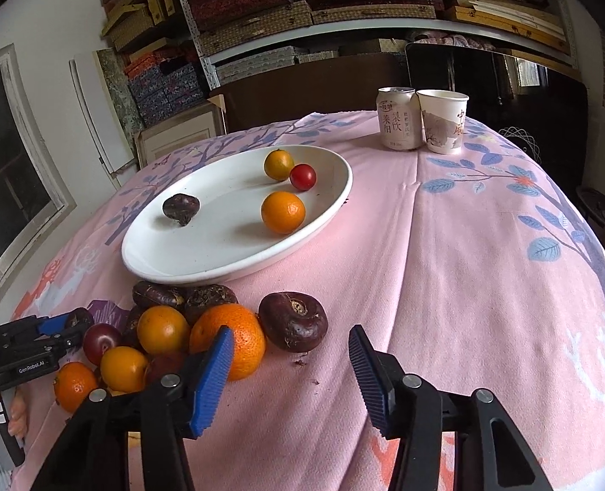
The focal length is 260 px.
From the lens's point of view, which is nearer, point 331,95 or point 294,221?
point 294,221

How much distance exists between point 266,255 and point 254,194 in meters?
0.159

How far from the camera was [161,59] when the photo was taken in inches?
42.95

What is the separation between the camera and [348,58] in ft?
2.873

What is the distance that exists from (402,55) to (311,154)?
93.0 cm

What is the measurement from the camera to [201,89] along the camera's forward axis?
3.783 feet

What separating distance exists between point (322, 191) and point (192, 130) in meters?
1.202

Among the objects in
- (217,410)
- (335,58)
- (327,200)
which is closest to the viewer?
(217,410)

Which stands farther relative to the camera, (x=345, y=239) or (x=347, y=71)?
(x=347, y=71)

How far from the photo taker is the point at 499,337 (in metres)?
0.115

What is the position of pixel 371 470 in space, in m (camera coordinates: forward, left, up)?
(0.084, -0.034, -0.104)

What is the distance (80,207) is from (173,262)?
4.374 feet

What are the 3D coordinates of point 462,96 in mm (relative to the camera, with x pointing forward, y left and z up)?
(267, -223, 212)

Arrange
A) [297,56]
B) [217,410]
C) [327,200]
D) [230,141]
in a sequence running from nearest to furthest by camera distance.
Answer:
[217,410], [327,200], [230,141], [297,56]

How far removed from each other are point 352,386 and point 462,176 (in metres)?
0.253

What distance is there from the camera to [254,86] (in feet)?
3.430

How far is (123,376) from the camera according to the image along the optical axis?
0.125 m

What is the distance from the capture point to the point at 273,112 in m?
1.103

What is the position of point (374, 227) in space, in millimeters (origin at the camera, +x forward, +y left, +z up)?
(220, -62, 16)

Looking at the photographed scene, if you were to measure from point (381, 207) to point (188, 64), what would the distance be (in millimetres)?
1433

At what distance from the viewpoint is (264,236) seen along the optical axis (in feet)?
0.771

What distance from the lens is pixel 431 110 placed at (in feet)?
0.903

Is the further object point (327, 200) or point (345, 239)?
point (327, 200)
